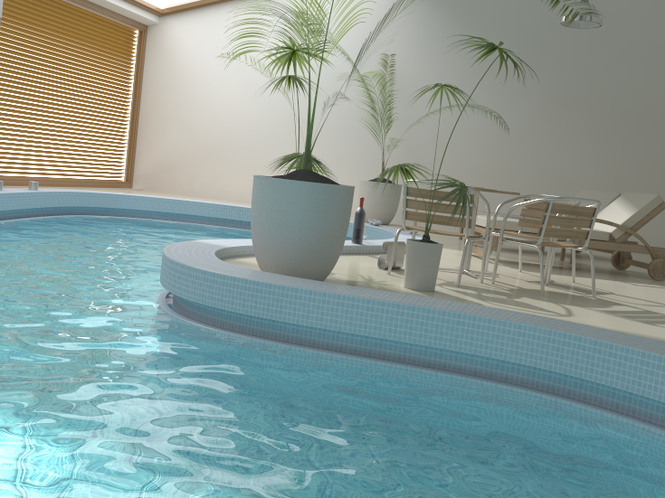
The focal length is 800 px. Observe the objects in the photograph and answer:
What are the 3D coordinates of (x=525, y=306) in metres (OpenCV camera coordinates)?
(1.23, 0.37, 5.24)

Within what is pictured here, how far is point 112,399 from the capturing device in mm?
3103

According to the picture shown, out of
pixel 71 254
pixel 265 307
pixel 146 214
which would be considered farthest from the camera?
pixel 146 214

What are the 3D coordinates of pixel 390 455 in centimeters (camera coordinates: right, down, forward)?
(20, 74, 290)

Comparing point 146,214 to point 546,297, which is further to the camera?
point 146,214

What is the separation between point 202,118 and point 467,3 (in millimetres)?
4954

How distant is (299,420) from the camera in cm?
315

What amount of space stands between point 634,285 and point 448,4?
23.0 ft

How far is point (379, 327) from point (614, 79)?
9.57 metres

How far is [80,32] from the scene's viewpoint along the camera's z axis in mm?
12911

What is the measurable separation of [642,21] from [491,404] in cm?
1025

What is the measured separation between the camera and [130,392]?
127 inches

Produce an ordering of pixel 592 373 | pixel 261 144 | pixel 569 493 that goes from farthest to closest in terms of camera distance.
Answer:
pixel 261 144, pixel 592 373, pixel 569 493

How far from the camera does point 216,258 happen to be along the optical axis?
516 cm

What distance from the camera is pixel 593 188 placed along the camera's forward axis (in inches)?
497

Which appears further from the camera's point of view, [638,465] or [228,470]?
[638,465]

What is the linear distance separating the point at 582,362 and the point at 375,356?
1069 mm

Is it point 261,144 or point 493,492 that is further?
point 261,144

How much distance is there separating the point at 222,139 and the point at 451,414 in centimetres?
1127

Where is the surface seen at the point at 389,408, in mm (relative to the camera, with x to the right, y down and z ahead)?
(241, 684, 3472)

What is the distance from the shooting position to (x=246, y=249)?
6.20 metres

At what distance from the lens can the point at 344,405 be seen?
3438mm

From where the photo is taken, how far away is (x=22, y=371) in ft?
10.9
